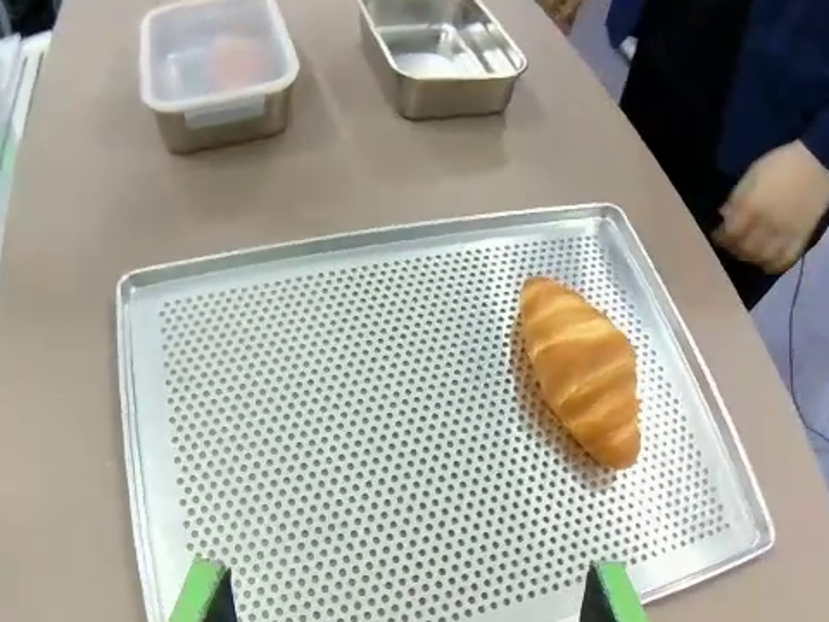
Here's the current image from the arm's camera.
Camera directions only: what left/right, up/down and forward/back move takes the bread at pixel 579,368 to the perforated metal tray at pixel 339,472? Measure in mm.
150 millimetres to the left, 64 millimetres down, 0 millimetres back
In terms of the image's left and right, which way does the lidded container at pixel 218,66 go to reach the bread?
right
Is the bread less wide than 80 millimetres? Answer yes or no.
yes
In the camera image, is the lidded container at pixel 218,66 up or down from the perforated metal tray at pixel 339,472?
up
